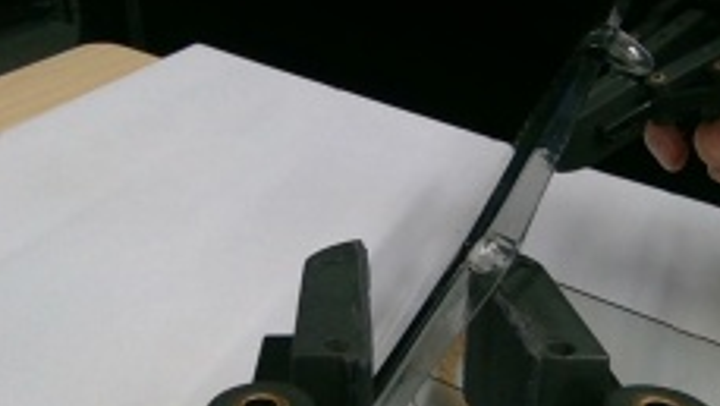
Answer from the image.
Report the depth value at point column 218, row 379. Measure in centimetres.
From the viewpoint of this photo, point column 218, row 379 is 26.8 cm away.
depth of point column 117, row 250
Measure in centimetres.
Point column 117, row 250 is at a depth of 32.8 cm.
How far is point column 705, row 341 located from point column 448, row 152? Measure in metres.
Point column 705, row 341 and point column 448, row 152 sit about 0.229 m from each other.
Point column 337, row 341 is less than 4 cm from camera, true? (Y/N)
N
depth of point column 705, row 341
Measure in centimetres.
Point column 705, row 341 is at a depth of 26.1 cm.
